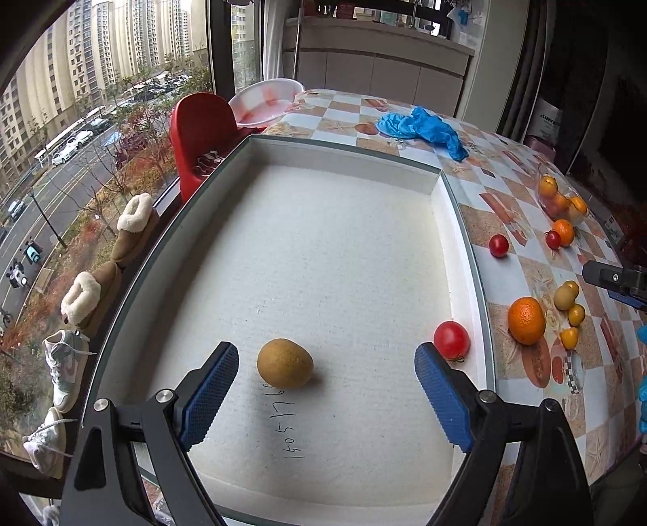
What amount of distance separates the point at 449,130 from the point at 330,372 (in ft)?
1.33

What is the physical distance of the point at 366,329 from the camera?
0.15 meters

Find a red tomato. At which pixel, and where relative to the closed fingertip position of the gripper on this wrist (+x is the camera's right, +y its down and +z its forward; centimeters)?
(451, 339), offset (7.5, 0.2, 0.2)

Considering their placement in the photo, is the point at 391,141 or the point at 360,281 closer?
the point at 360,281

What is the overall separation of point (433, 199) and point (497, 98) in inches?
60.09

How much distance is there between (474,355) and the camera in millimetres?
125

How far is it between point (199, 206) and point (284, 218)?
0.07 metres

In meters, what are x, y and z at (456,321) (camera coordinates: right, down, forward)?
(0.090, 0.031, 0.155)

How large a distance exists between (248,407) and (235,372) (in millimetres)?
26

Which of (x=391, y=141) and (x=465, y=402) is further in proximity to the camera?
(x=391, y=141)

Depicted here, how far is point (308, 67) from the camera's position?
1.13 m

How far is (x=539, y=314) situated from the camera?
0.13 meters

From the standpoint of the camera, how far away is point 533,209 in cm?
27.3

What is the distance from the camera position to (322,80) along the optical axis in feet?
3.94

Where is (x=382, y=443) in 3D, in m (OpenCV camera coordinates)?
(0.030, 0.089, 0.110)

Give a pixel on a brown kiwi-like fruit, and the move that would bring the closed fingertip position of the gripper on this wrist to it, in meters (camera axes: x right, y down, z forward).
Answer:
(285,363), offset (-0.018, 0.004, -0.023)

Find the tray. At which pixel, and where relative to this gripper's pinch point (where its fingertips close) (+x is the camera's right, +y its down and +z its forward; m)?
(461, 251), offset (0.101, -0.054, 0.036)

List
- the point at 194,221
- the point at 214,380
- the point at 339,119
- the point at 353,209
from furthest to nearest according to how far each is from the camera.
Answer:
the point at 339,119 > the point at 353,209 > the point at 194,221 > the point at 214,380

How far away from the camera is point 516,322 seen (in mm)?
141

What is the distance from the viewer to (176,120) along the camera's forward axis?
0.56m
